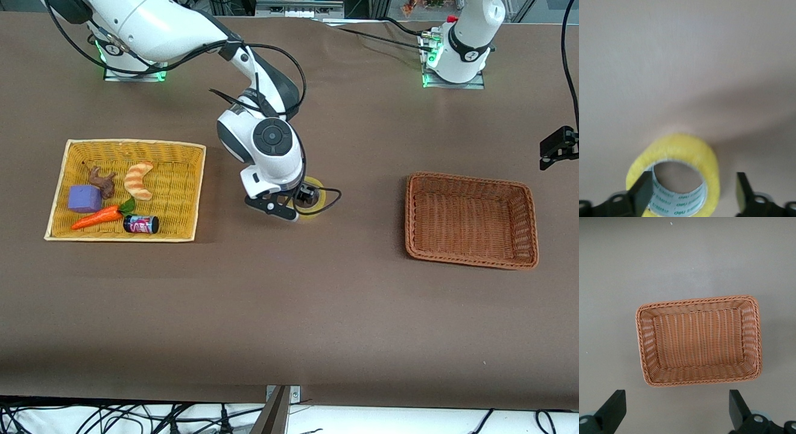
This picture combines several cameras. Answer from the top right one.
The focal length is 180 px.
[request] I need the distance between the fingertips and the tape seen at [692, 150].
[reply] 3.3 centimeters
